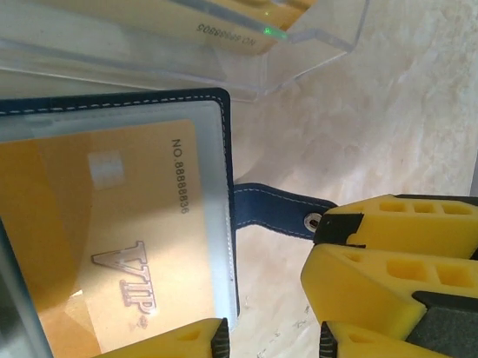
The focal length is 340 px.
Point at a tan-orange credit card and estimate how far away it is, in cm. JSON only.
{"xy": [102, 216], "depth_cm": 9.7}
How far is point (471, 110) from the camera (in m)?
0.424
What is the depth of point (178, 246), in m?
0.116
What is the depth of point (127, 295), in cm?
10.9
